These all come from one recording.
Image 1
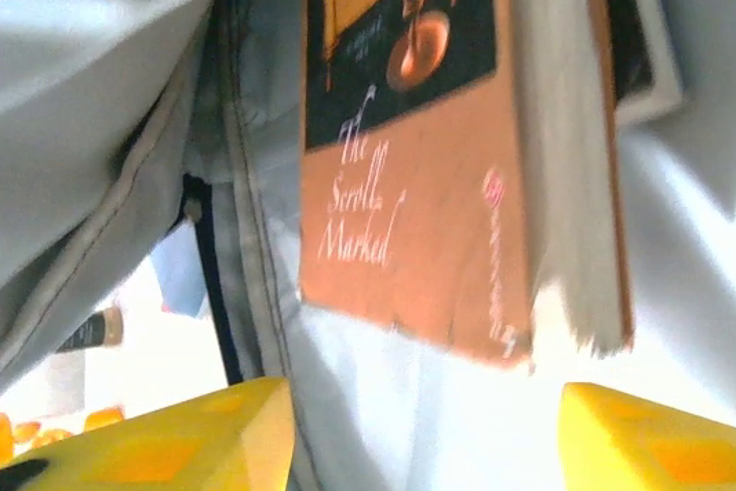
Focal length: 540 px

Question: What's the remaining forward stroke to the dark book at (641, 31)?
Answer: 6.5 centimeters

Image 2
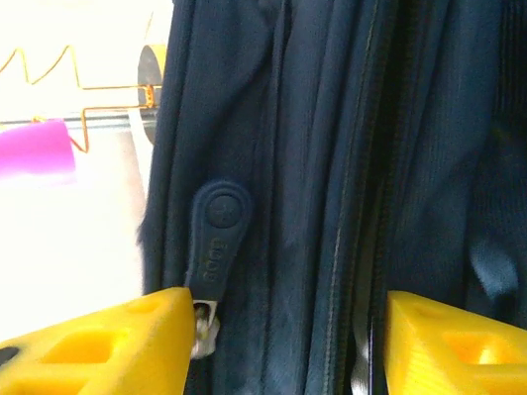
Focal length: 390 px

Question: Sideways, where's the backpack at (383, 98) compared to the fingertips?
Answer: 2.0 centimeters right

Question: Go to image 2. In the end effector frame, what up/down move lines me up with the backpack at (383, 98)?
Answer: 5.0 centimeters up

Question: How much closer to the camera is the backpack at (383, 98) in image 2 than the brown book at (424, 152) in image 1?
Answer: 7.2 centimeters

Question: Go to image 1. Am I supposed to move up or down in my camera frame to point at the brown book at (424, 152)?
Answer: up

